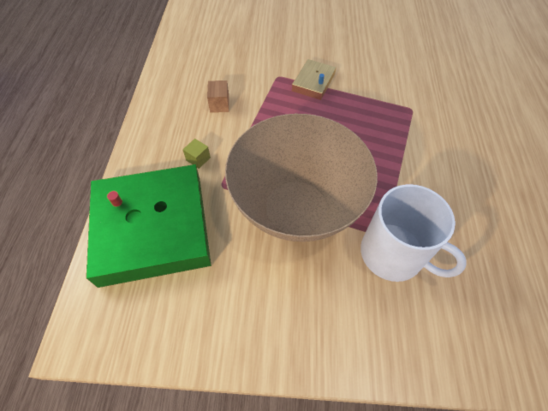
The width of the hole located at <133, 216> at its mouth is 2.3cm.
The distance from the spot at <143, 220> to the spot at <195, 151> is 14.2cm.
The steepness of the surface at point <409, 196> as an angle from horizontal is 90 deg.
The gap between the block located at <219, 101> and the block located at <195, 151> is 8.8cm.
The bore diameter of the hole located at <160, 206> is 1.8cm.
